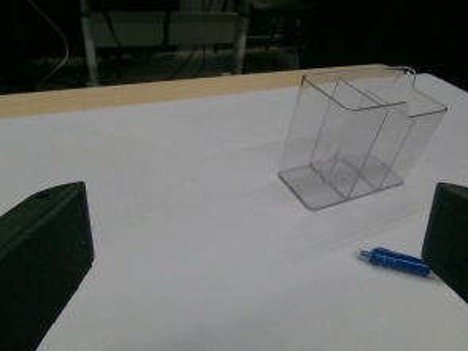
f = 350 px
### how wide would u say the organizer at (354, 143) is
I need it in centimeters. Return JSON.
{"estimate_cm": 13.4}

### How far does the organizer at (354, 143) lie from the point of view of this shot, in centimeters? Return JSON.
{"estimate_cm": 26.7}

